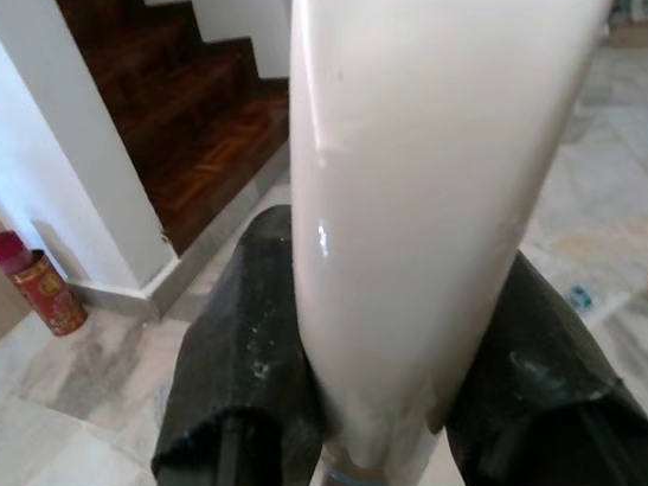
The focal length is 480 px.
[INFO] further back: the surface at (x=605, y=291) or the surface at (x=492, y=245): The surface at (x=605, y=291).
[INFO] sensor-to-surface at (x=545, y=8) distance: 0.059m.
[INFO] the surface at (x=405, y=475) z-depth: 0.079m.
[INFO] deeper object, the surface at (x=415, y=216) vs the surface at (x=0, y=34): The surface at (x=0, y=34).
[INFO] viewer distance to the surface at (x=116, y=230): 1.077m.
